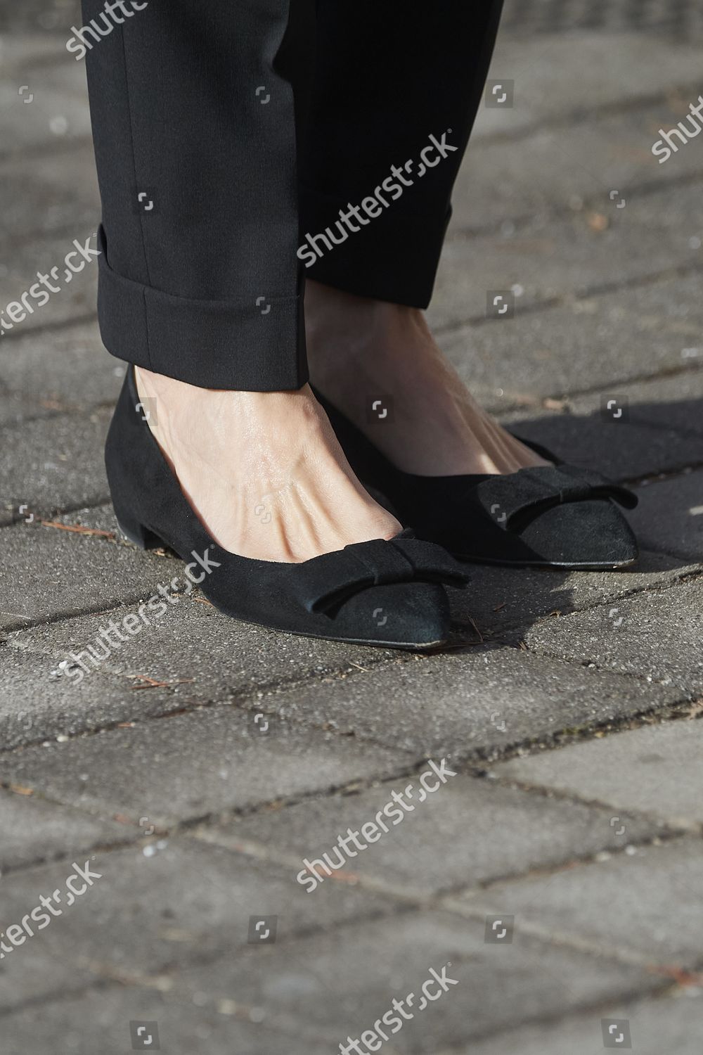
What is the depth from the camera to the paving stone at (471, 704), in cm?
301.1
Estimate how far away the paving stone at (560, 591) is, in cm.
313.9
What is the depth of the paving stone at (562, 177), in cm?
428.1
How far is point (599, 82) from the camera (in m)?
5.11
